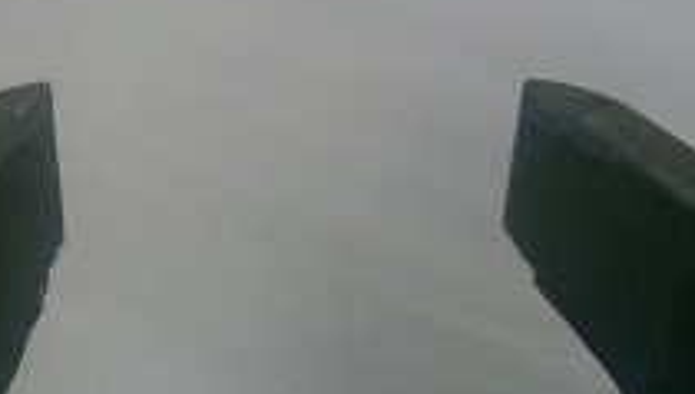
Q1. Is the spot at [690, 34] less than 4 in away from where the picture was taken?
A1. No.

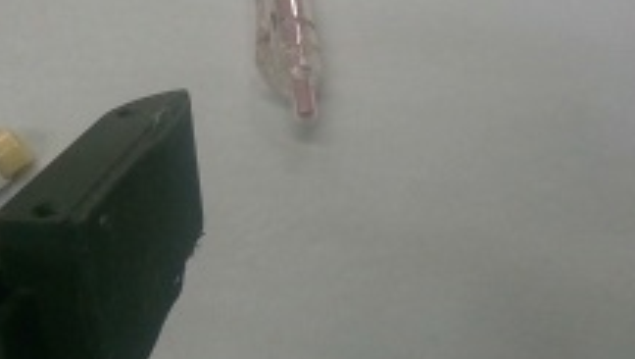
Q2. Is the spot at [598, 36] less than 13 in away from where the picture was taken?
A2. Yes.

